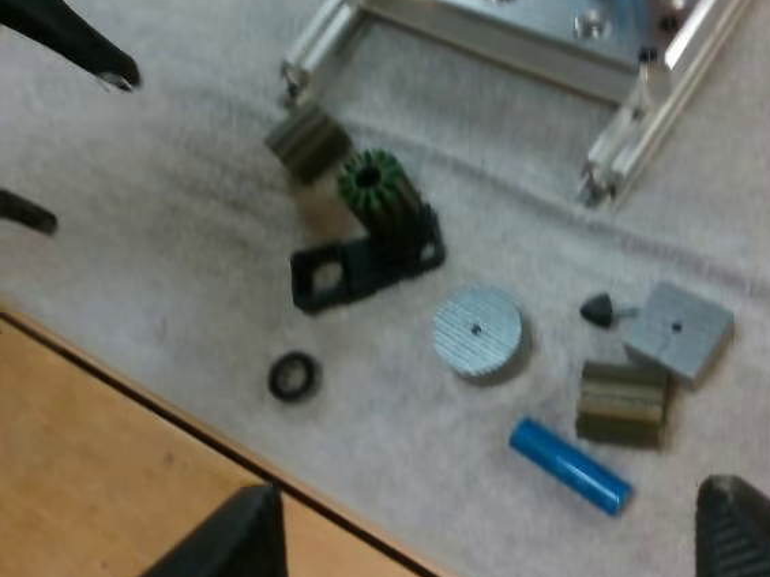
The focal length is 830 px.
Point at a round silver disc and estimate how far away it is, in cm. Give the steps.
Position in the image: (477, 325)
Edge pixels: (447, 362), (510, 299)
Size in pixels = sqrt((510 - 447)**2 + (362 - 299)**2) = 89 px
Actual size ~ 4.8 cm
Distance = focal length * actual size / size in pixels = 830 * 4.8 / 89 = 44.8 cm
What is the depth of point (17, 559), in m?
0.49
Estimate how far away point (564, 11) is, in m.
0.46
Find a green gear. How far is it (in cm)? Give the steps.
Position in the image: (376, 191)
Edge pixels: (353, 157), (407, 229)
Size in pixels = sqrt((407 - 353)**2 + (229 - 157)**2) = 90 px
Actual size ~ 5.2 cm
Distance = focal length * actual size / size in pixels = 830 * 5.2 / 90 = 48.0 cm
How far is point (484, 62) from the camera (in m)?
0.53
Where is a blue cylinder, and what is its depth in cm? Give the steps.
Position in the image: (601, 487)
Edge pixels: (516, 430), (624, 502)
Size in pixels = sqrt((624 - 516)**2 + (502 - 430)**2) = 130 px
Actual size ~ 6.3 cm
Distance = focal length * actual size / size in pixels = 830 * 6.3 / 130 = 40.2 cm
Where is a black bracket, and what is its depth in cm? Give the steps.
Position in the image: (374, 263)
Edge pixels: (292, 289), (441, 236)
Size in pixels = sqrt((441 - 292)**2 + (289 - 236)**2) = 158 px
Actual size ~ 9.4 cm
Distance = focal length * actual size / size in pixels = 830 * 9.4 / 158 = 49.4 cm
